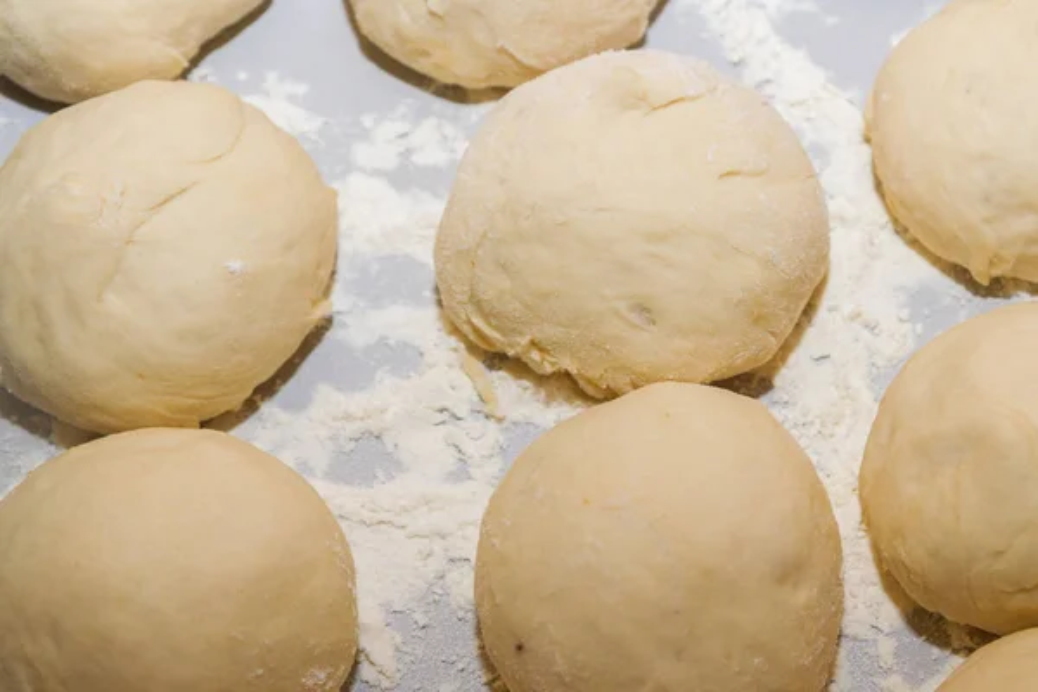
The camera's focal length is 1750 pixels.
Judging by eye, point (45, 68) is 53 centimetres from the camera.
Point (346, 329) has a depth from the camera of 53 centimetres.
The estimated distance from the dough ball at (634, 225) to point (127, 308) is 14 centimetres.
